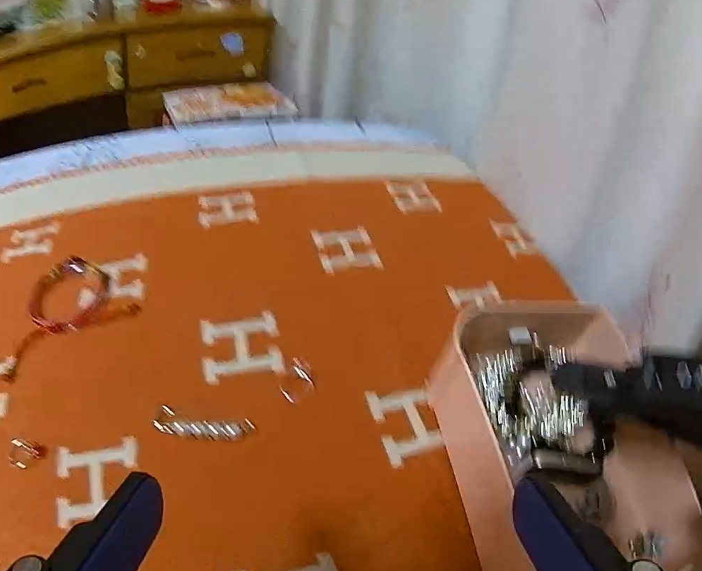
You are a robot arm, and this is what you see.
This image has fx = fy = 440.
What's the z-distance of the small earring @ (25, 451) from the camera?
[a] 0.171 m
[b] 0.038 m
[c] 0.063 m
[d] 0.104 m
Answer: [a] 0.171 m
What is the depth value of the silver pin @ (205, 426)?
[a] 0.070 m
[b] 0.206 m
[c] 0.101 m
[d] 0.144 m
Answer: [b] 0.206 m
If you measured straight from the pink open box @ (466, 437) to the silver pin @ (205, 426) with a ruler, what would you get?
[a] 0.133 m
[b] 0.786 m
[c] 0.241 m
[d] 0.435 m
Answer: [a] 0.133 m
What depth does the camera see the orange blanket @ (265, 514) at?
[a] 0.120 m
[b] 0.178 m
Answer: [b] 0.178 m
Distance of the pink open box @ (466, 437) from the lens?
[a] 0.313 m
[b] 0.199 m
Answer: [b] 0.199 m
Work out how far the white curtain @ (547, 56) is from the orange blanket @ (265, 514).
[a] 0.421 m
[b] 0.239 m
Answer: [a] 0.421 m
